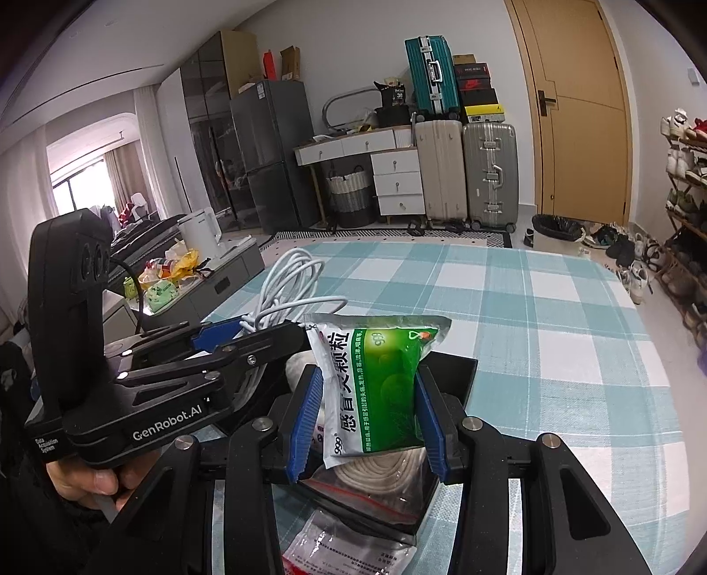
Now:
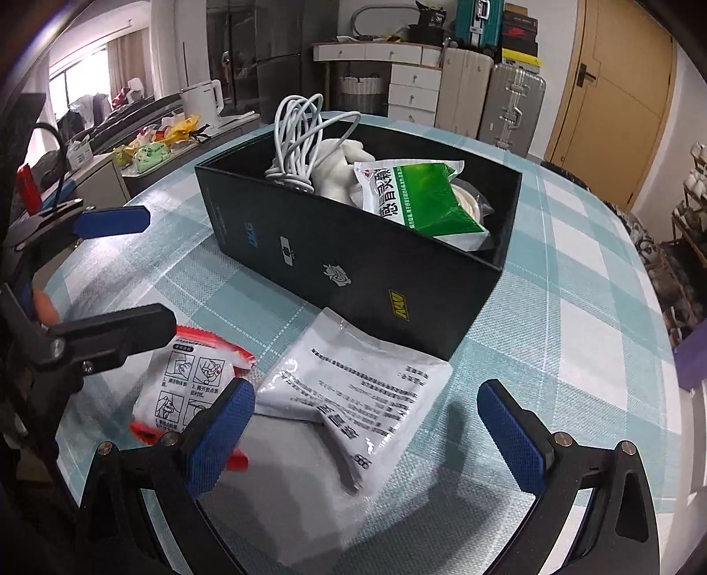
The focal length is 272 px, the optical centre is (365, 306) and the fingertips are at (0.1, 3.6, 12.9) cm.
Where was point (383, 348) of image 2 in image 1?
[366, 538]
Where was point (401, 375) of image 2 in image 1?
[378, 559]
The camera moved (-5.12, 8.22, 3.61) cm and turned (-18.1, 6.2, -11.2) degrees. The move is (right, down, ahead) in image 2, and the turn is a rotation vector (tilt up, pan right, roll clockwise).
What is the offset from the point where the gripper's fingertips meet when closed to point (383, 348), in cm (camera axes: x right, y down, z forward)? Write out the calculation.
Match in image 1: (366, 538)
Lens distortion: too large to triangulate
Depth by eye ≈ 13.4 cm
Right of the camera = (x - centre x) · depth / focal length = (383 - 365) · 13.4 / 272 = 0.9 cm
Down from the camera = (y - centre y) · depth / focal length = (348 - 306) · 13.4 / 272 = 2.1 cm
Offset = (right, down, depth) - fingertips = (0.9, 2.1, 13.4) - (0.1, 3.6, 12.9) = (0.8, -1.5, 0.5) cm
Would closing now pinch that exact spot? maybe
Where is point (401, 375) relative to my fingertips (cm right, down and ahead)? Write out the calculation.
Match in image 1: (378, 559)
Lens distortion: too large to triangulate
Depth by eye ≈ 12.3 cm
Right of the camera = (x - centre x) · depth / focal length = (401 - 365) · 12.3 / 272 = 1.6 cm
Down from the camera = (y - centre y) · depth / focal length = (375 - 306) · 12.3 / 272 = 3.1 cm
Offset = (right, down, depth) - fingertips = (1.6, 3.1, 12.3) - (0.1, 3.6, 12.9) = (1.5, -0.5, -0.6) cm
Would closing now pinch that exact spot? yes
